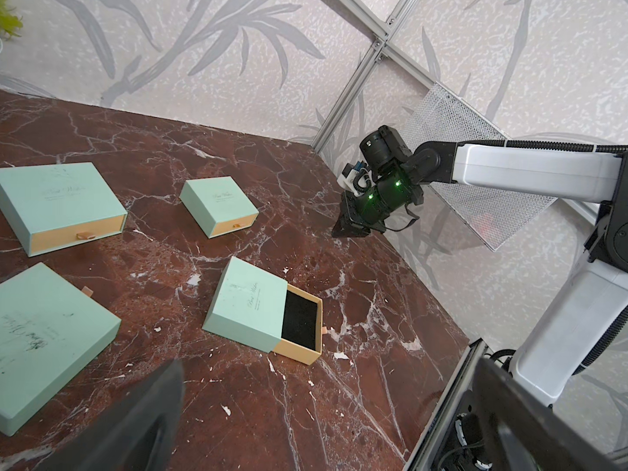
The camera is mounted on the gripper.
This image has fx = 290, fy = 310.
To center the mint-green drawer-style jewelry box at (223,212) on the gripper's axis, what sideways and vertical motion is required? 16.5 cm left and 12.5 cm down
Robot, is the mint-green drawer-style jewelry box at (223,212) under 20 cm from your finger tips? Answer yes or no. No
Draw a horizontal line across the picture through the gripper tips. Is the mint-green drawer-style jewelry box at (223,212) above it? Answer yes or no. Yes
